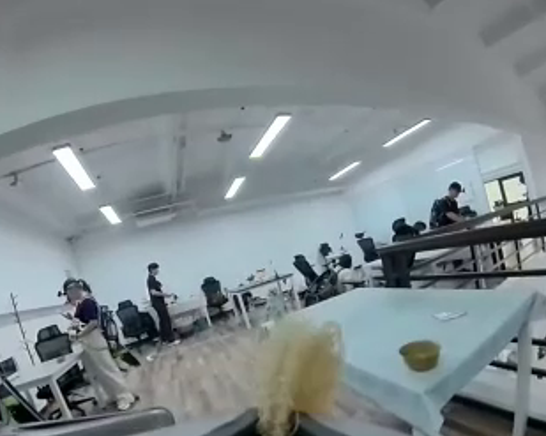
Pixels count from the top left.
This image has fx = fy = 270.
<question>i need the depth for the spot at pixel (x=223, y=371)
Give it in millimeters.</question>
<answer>~2766 mm</answer>
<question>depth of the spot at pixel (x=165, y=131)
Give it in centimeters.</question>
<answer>~396.5 cm</answer>
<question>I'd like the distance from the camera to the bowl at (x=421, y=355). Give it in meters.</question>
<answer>~0.576 m</answer>
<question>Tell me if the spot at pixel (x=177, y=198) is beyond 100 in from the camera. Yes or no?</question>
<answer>yes</answer>
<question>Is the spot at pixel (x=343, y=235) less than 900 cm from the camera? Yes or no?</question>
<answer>yes</answer>
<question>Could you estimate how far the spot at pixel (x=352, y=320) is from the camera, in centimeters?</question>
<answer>~113.9 cm</answer>
